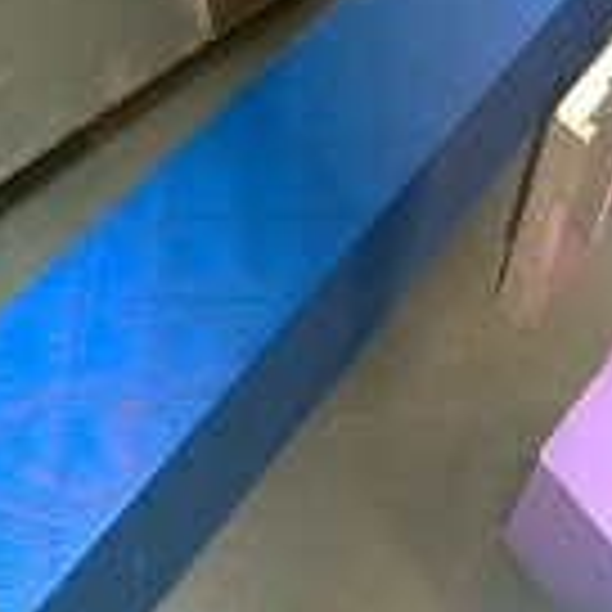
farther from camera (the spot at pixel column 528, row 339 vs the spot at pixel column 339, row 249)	the spot at pixel column 528, row 339
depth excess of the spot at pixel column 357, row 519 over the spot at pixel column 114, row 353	2.7 cm
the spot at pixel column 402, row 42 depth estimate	15.2 cm
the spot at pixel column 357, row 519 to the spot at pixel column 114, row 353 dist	5.7 cm
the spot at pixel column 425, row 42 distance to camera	15.2 cm
